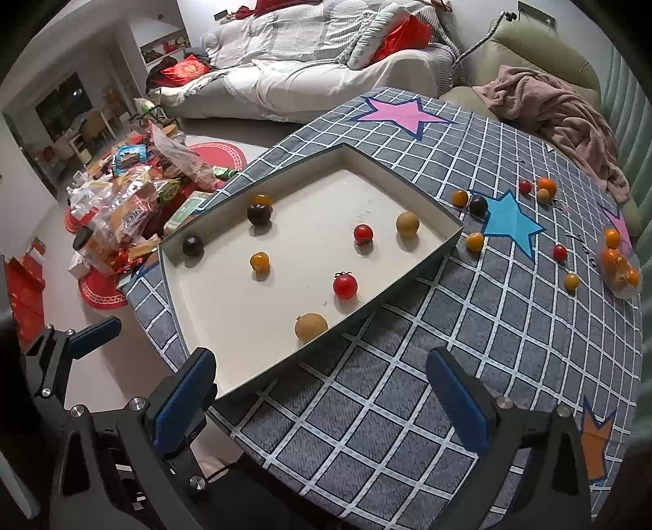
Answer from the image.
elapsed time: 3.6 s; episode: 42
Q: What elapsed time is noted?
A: The elapsed time noted is 3.6 s.
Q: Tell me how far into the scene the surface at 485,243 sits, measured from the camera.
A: It's 247mm away.
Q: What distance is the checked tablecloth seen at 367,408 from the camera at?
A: The depth is 183mm.
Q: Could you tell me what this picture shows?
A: A robot's gripper reaches over a table with a checked cloth, where small tomatoes in several colours sit in and around a shallow tray, with a sofa, an armchair and a heap of packaged goods in the room behind.
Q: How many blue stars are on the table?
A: There is one blue star.
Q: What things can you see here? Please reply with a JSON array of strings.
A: ["shallow tray", "small tomatoes", "checked tablecloth", "star shapes", "sofa", "red cushion", "green armchair", "pinkish blanket", "pile of packaged goods", "gripper jaws"]
